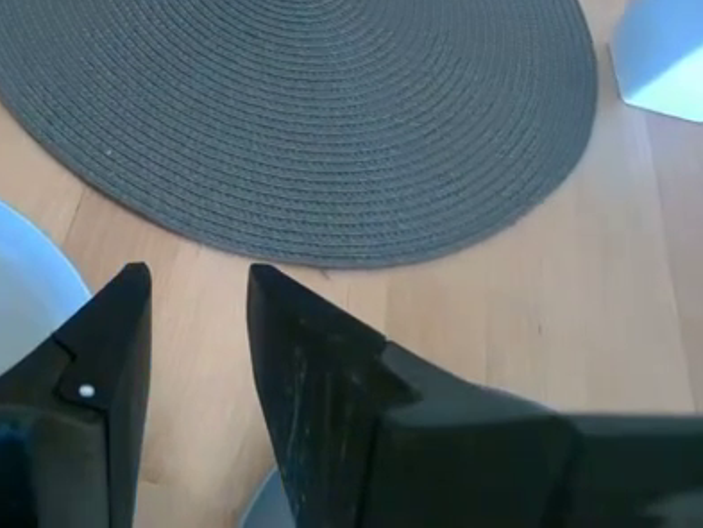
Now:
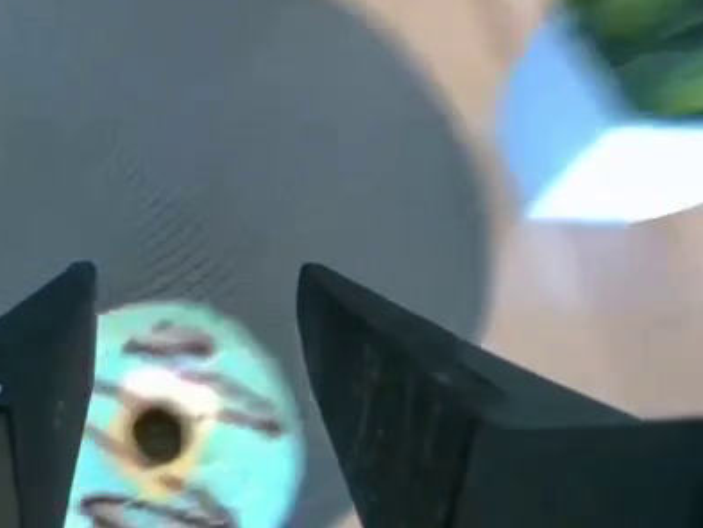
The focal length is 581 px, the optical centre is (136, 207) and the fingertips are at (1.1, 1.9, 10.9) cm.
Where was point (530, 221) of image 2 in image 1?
[628, 108]
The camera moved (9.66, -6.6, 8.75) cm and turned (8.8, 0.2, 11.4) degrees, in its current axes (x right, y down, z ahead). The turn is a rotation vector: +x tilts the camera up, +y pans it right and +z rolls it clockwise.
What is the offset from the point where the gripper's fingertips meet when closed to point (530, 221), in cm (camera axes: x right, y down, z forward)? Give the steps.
In image 1: (628, 108)
Lens distortion: small
Corrected for the turn = (628, 108) rotated by (-8.8, -0.2, -11.4) degrees = (592, 106)
Disparity in y = 106 − 221 = -115 px
Pixels from centre = 106 − 207 = -101 px
Depth = (focal length × move down − pixels from centre × move ahead) / disparity = (581 × (-6.6) − (-101) × 8.75) / (-115) = (-3834.6 − (-883.75)) / (-115) = -2950.85 / (-115) = 25.7 cm
Right of the camera ≈ 17.6 cm
Down from the camera ≈ 0.6 cm
From the fingertips = (right, down, depth) − fingertips = (17.6, 0.6, 25.7) − (1.1, 1.9, 10.9) = (16.5, -1.3, 14.8) cm
Between the fingers? no
